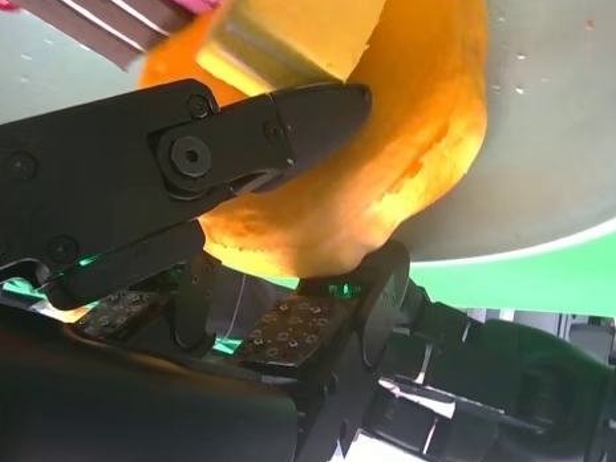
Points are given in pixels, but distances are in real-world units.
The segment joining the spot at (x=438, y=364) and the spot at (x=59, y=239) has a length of 20.2 cm.
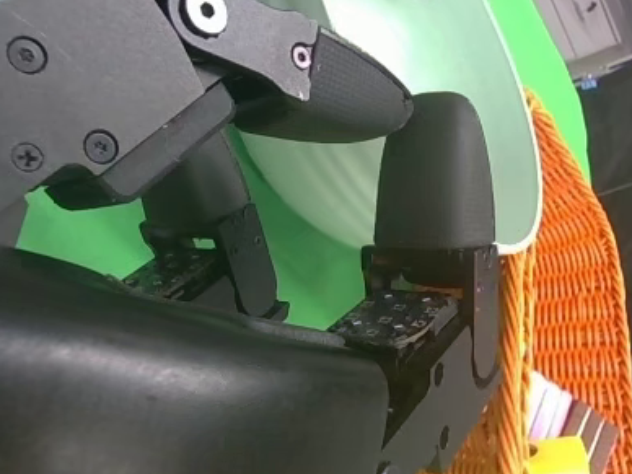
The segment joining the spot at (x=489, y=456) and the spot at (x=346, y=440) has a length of 21.8 cm.
